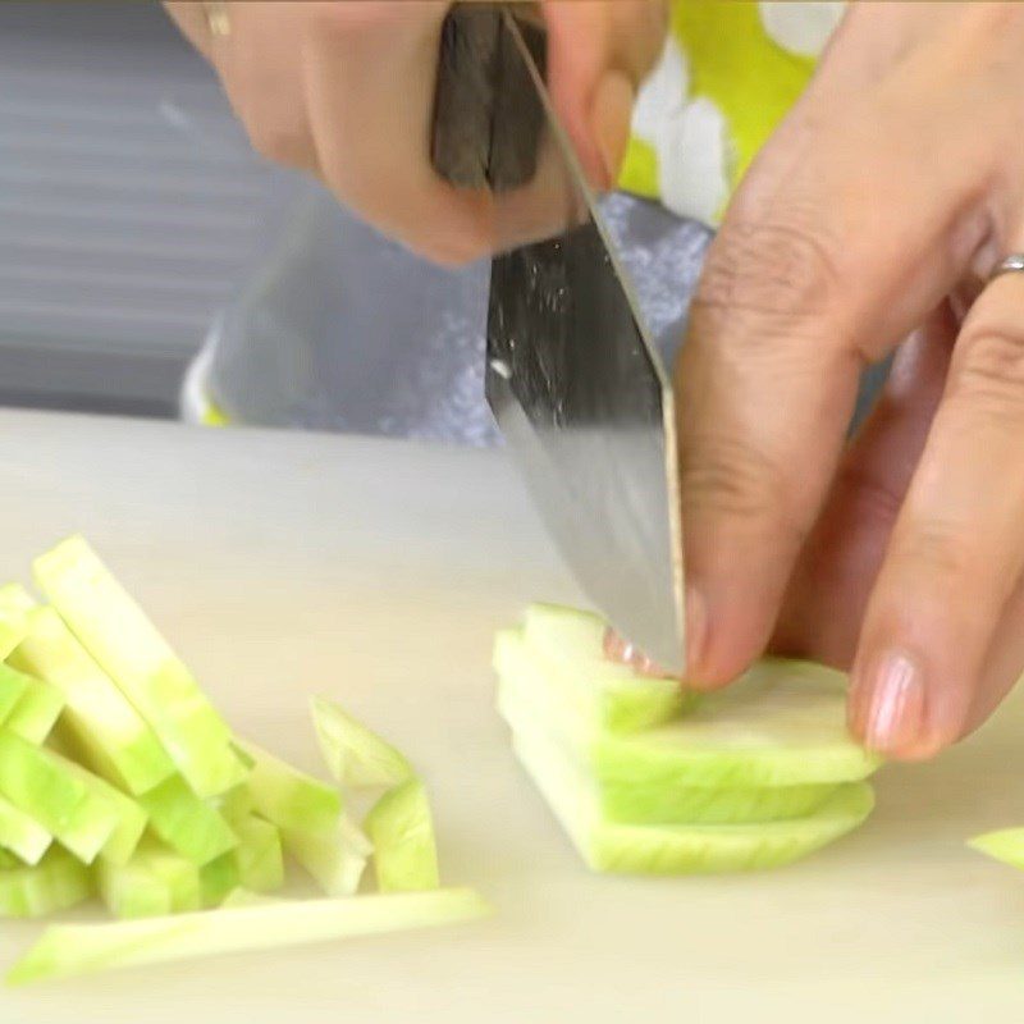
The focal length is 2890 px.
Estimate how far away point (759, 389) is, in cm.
39.2
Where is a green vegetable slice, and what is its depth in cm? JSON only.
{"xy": [711, 735], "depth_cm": 38.5}
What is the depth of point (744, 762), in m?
0.378
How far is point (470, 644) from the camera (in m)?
0.439
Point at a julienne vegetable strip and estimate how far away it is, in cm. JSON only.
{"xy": [141, 664], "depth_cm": 37.7}
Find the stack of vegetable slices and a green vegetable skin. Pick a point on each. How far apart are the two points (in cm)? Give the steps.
Stack of vegetable slices: pixel (679, 754), depth ≈ 37.7 cm
Green vegetable skin: pixel (238, 931), depth ≈ 35.9 cm
Gap in the image plane ≈ 5.9 cm
Depth gap = 37.7 − 35.9 = 1.8 cm
Straight-line distance = √(gap in the image plane² + depth gap²) = √(5.9² + 1.8²) = 6.2 cm
